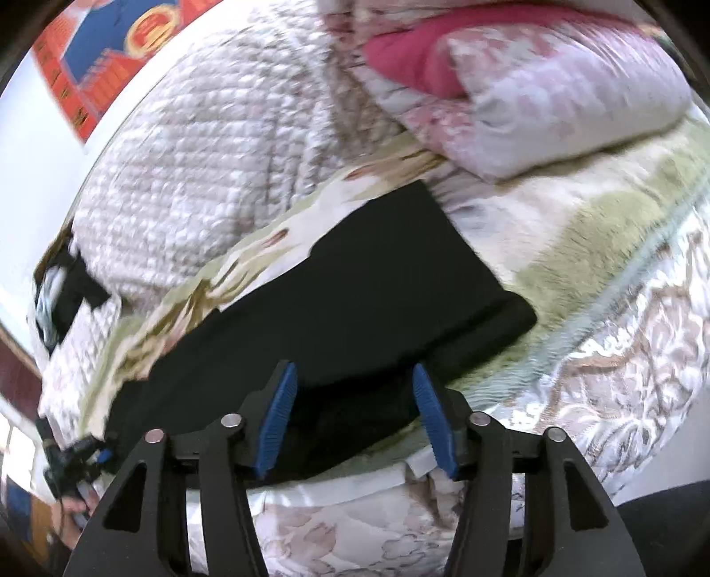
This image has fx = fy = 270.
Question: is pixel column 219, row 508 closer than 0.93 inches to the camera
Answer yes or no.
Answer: no

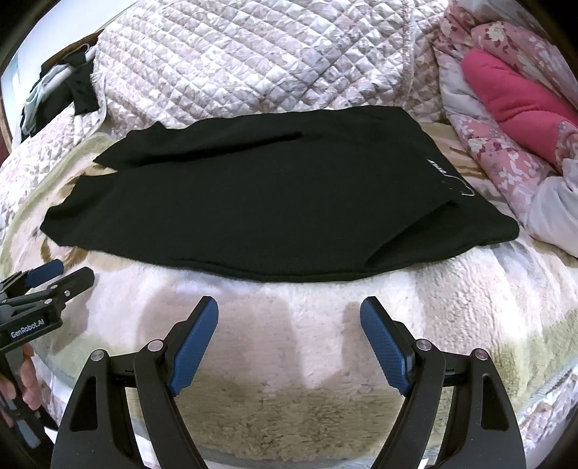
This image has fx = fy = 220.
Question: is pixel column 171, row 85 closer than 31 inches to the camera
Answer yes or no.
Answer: yes

